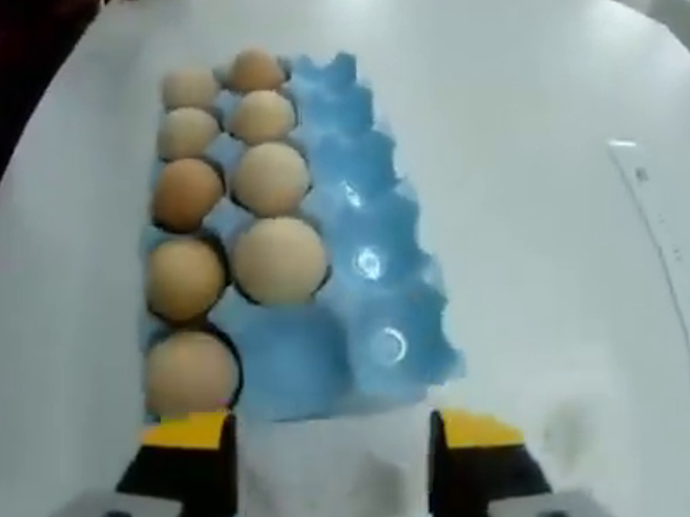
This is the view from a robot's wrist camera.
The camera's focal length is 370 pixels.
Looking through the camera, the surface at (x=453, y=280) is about 19.8 cm away.
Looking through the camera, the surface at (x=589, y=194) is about 23.2 cm away.
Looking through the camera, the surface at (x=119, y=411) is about 15.7 cm away.
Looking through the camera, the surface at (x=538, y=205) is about 22.5 cm away.
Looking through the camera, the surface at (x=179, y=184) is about 16.2 cm away.
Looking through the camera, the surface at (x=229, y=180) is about 17.9 cm away.
